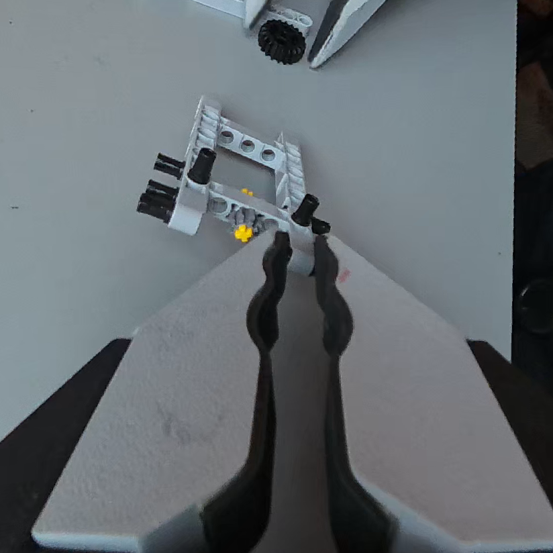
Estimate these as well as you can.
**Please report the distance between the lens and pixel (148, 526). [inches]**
2.6 in

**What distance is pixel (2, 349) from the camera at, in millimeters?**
151 mm

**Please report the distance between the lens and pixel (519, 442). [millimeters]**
74 mm

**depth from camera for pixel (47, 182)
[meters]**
0.179 m

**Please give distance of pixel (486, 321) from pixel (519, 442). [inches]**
5.7 in

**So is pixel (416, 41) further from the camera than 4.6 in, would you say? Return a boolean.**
true

